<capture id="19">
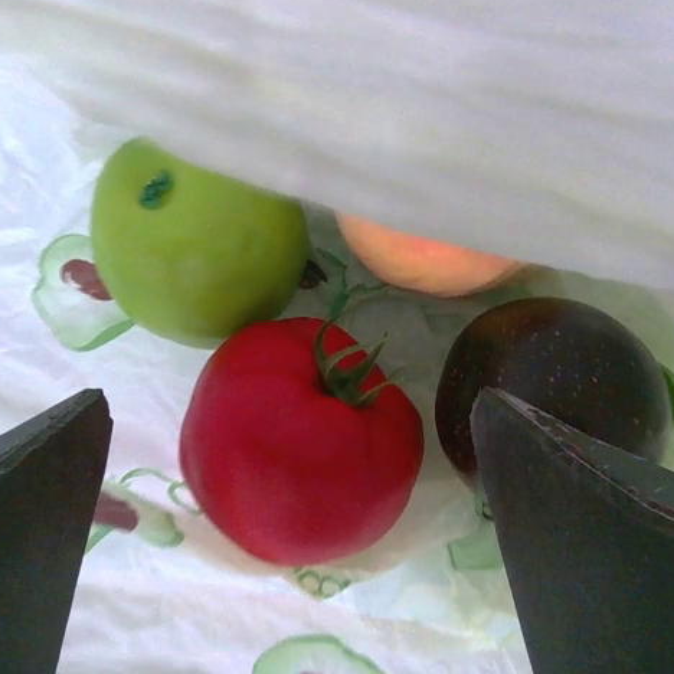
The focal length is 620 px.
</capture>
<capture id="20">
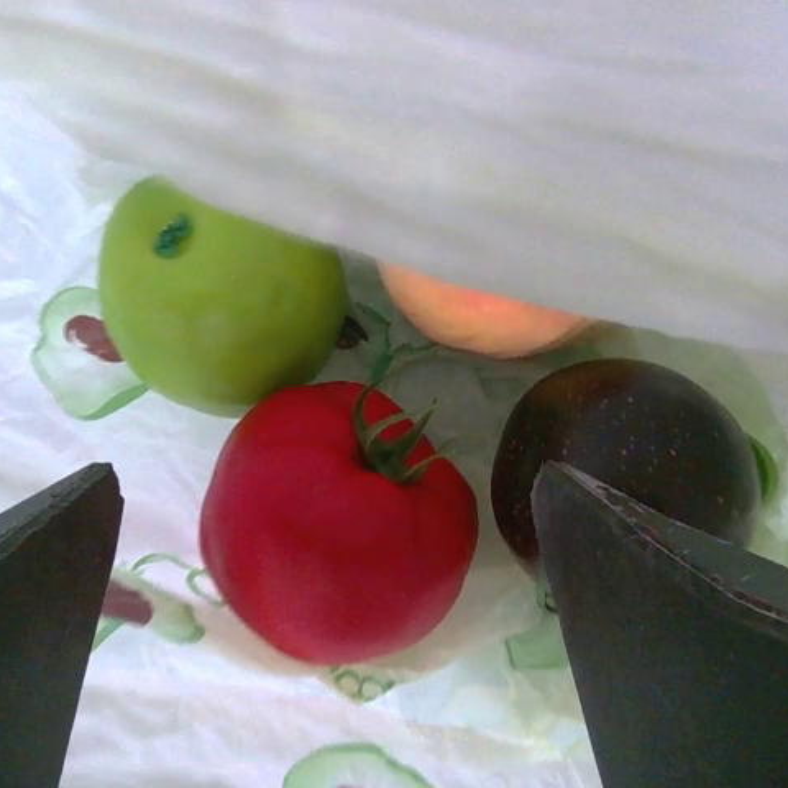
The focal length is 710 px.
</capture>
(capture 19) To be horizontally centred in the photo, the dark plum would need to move left.
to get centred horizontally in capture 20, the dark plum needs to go left.
